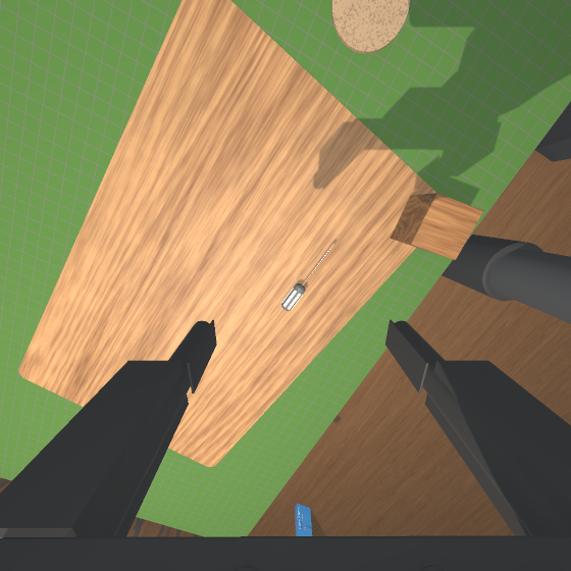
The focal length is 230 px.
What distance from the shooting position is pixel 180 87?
11.29 inches

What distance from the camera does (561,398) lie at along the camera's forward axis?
4.619 feet

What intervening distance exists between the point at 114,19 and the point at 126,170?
0.159m

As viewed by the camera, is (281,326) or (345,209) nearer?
(345,209)

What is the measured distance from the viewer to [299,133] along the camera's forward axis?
30.2 cm

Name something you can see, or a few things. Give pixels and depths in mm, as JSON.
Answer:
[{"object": "cube", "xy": [436, 224], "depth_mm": 277}, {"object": "screwdriver", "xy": [299, 290], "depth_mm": 352}, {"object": "coaster", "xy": [368, 22], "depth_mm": 264}]

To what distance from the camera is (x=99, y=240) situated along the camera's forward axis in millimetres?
347

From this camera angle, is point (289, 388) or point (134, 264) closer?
point (134, 264)

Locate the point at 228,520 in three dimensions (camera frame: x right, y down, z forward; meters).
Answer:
(-0.138, 0.572, 0.563)

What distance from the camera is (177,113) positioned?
0.970 ft

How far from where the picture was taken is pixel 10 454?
1.622 ft

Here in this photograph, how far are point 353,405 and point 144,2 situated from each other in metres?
1.685

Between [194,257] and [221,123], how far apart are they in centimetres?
18.4

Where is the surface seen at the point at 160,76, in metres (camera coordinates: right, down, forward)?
(-0.153, -0.256, 0.284)

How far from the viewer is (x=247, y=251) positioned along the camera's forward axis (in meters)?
0.352

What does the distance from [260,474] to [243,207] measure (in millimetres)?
559

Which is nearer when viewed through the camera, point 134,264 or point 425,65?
point 425,65

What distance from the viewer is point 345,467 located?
5.280 feet
